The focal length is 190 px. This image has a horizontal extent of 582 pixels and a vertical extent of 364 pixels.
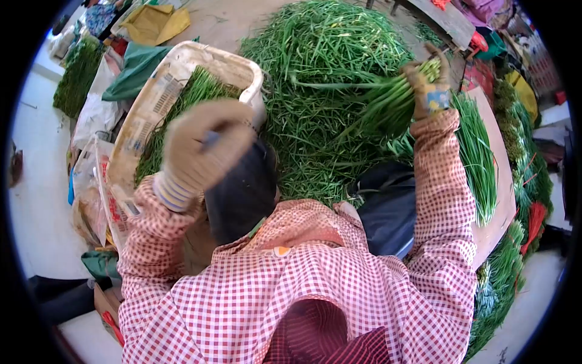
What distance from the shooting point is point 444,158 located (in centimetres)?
21.3

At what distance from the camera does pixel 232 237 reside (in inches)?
14.39

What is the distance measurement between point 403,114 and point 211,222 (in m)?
0.460

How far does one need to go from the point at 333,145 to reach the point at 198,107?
2.091 ft

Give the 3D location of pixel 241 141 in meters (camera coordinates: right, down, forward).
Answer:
(-0.052, -0.037, 0.181)

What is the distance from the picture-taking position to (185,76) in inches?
25.24

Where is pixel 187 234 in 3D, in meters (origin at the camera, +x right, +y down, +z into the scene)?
(-0.544, 0.293, 0.822)

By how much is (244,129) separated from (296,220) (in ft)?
0.761

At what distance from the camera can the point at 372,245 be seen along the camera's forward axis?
1.208 feet

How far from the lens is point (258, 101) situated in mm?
584

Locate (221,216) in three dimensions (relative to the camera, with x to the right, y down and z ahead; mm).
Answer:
(-147, 79, 359)

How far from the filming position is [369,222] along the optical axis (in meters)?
0.391

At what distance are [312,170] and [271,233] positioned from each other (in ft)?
1.470

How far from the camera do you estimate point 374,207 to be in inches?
16.78

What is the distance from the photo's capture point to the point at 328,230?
331 mm

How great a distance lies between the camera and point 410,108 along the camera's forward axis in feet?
0.872

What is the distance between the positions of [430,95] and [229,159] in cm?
29.1

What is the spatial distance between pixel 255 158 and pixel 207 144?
247 millimetres
